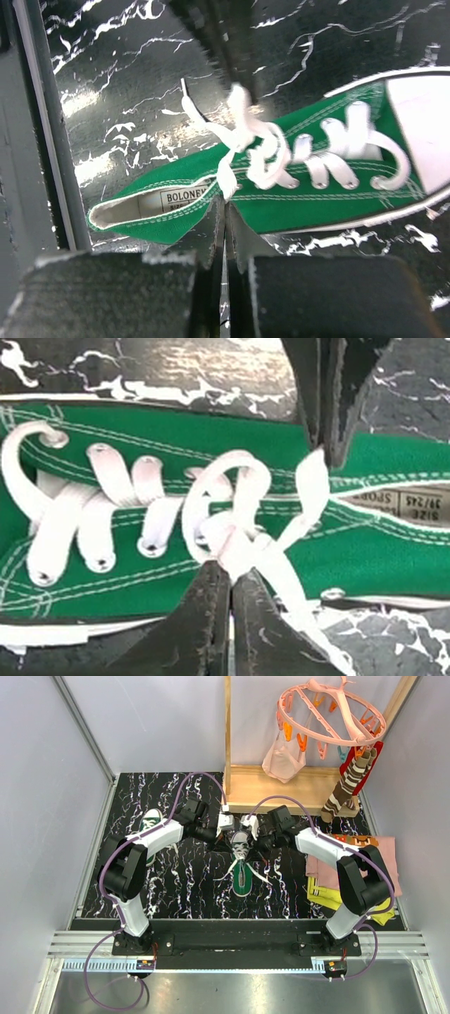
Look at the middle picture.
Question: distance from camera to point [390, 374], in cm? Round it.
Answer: 28 cm

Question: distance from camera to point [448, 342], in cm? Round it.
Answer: 29 cm

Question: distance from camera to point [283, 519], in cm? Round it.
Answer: 19 cm

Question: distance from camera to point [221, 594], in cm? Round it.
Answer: 12 cm

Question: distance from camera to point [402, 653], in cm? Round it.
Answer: 25 cm

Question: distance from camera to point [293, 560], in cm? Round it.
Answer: 20 cm

